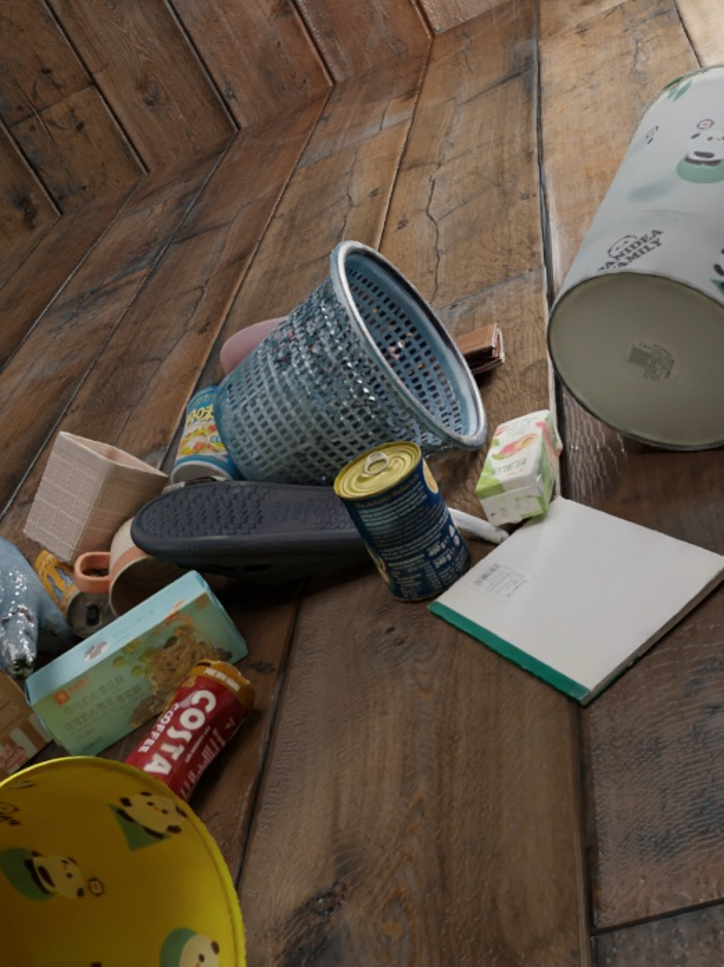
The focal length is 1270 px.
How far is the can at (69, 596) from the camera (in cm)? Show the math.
Opposite edges: (44, 549), (96, 631)
Real size ≈ 9.7 cm
Size in pixels = √((96 − 44)² + (631 − 549)²) = 97 px
Depth = focal length × real size / size in pixels = 1270 × 9.7 / 97 = 127.0 cm
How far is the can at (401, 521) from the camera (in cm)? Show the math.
Opposite edges: (367, 451), (443, 591)
Real size ≈ 12.9 cm
Size in pixels = √((443 − 367)² + (591 − 451)²) = 159 px
Depth = focal length × real size / size in pixels = 1270 × 12.9 / 159 = 103.0 cm
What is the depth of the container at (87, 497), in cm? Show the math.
Opposite edges: (109, 444), (68, 563)
Real size ≈ 12.4 cm
Size in pixels = √((109 − 68)² + (563 − 444)²) = 126 px
Depth = focal length × real size / size in pixels = 1270 × 12.4 / 126 = 125.0 cm
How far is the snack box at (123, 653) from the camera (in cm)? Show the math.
Opposite edges: (44, 727), (225, 609)
Real size ≈ 18.3 cm
Size in pixels = √((225 − 44)² + (727 − 609)²) = 216 px
Depth = focal length × real size / size in pixels = 1270 × 18.3 / 216 = 107.6 cm
